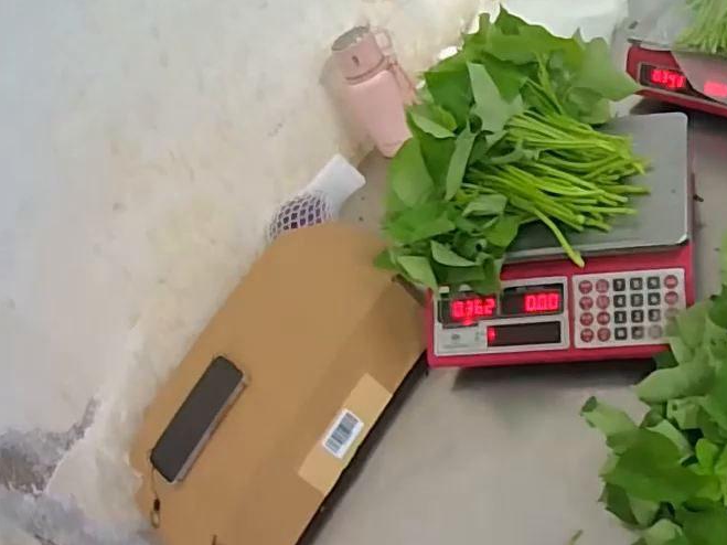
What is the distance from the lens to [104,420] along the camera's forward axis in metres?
0.86

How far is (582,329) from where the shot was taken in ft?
2.23

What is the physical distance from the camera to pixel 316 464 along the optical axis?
74.8 cm

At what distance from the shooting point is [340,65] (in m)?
1.06

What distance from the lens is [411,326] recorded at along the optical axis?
80.6 cm

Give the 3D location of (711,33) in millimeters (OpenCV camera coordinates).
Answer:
(443, -344, 804)

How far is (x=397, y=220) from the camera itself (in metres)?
0.73

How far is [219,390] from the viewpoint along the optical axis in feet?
2.72

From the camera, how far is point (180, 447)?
81.2 centimetres

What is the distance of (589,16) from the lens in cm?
116.4

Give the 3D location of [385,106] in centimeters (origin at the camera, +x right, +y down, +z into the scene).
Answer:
(2.2, -26.7, 110.2)
